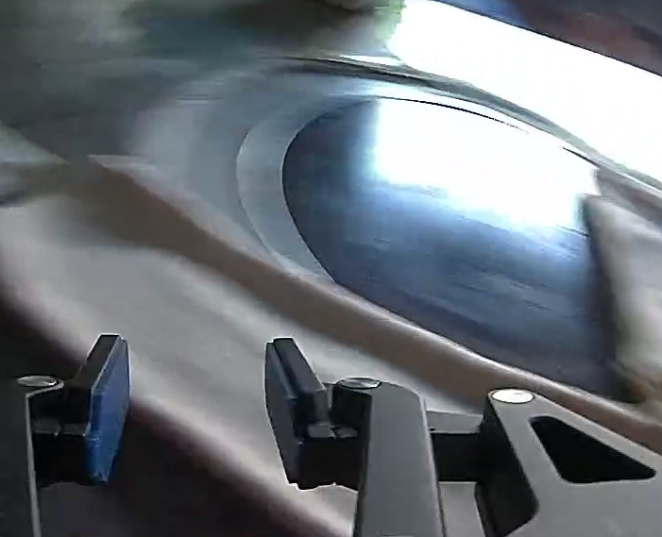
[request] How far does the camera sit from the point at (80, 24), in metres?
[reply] Approx. 0.367 m
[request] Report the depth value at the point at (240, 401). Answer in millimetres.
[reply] Approx. 184 mm
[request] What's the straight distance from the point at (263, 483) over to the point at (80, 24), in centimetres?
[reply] Approx. 30.8 cm
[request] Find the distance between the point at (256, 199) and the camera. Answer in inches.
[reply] Approx. 11.0 in
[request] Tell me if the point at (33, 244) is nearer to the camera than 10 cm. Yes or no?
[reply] No
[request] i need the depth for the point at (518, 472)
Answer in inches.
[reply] Approx. 3.2 in
